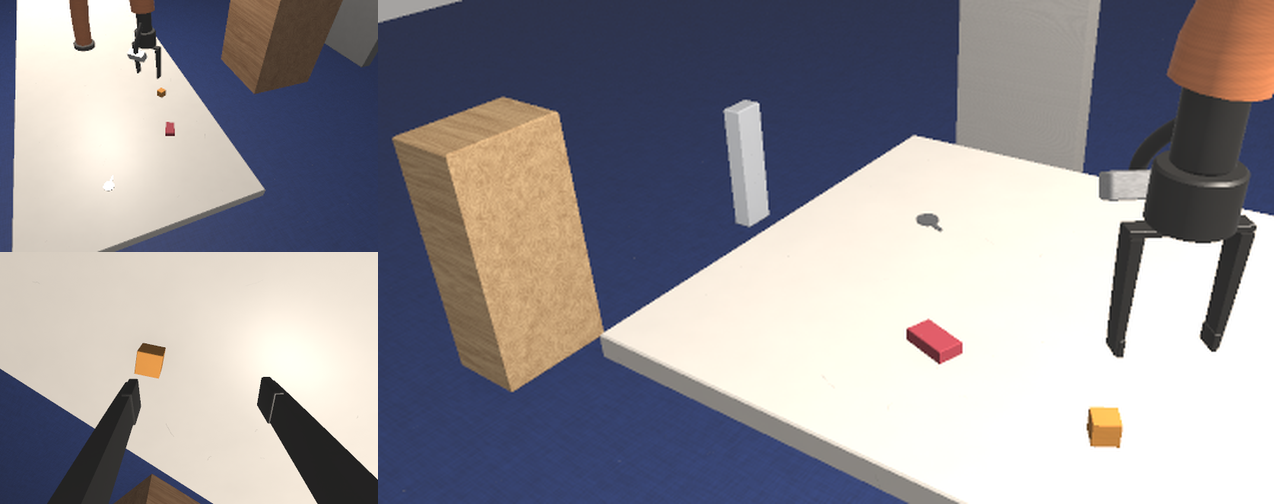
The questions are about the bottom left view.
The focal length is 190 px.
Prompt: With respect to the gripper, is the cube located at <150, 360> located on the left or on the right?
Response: left

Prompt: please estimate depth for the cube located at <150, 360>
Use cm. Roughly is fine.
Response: 17

